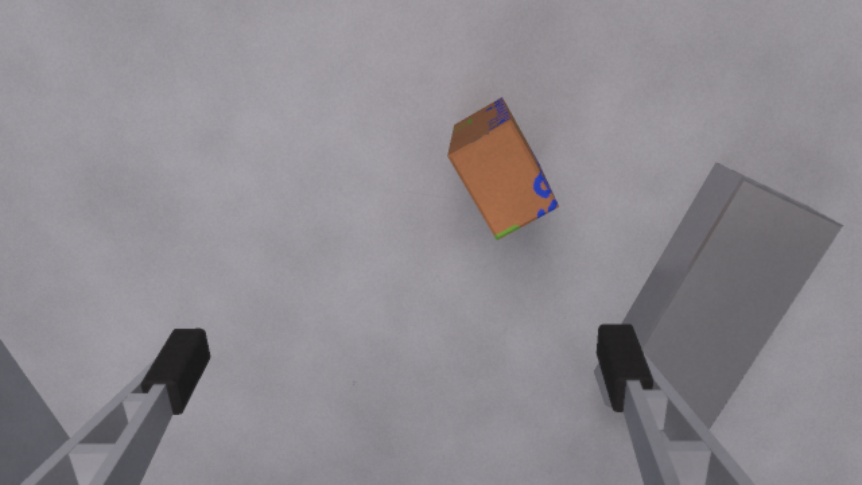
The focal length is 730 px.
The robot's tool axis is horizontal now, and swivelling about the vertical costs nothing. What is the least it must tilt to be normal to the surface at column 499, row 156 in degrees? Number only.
90
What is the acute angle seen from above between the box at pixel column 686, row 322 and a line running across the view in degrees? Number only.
65
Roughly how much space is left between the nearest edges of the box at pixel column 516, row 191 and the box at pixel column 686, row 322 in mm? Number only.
49
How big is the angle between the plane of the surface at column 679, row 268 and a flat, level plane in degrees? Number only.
89
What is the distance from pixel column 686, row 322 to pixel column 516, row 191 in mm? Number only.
79
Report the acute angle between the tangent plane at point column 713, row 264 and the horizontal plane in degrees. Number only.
0
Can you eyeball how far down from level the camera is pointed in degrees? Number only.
73
